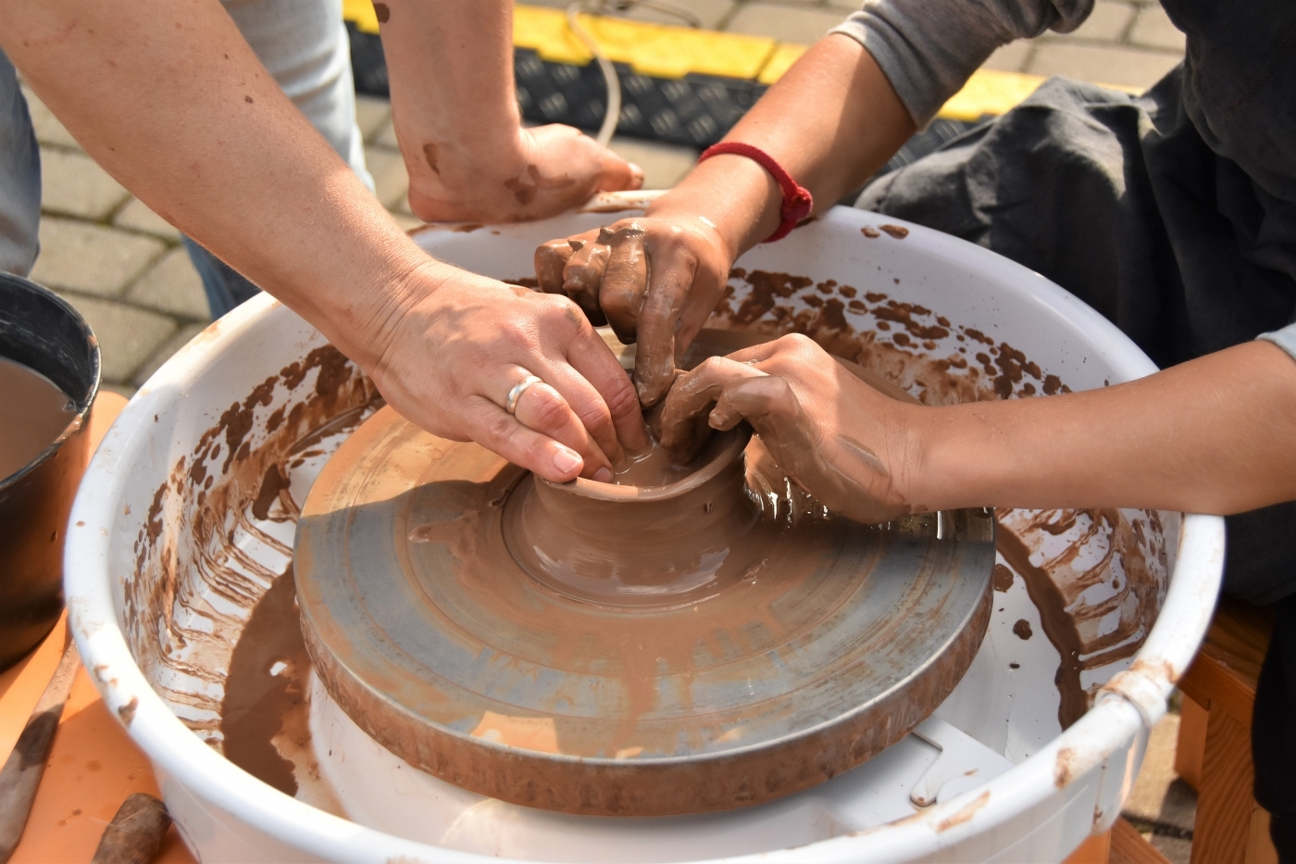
Q1. What's the distance to the red braided bracelet from the camera position, in cm? Roughly is fine.
A1. 85

Q2. What's the distance to the spot at pixel (890,429) from the camera position, in cm? Roughly is fine.
A2. 72

Q3. What's the distance to the spot at pixel (853,144) from the camera position, in cm? Roughly is fine.
A3. 88

Q4. What's the distance to the spot at pixel (1231,430) from the camera position, in cm? Roughly is fine.
A4. 68

Q5. What's the distance to the spot at pixel (930,72) from the camera position, in cm? Roughly is fine.
A5. 88

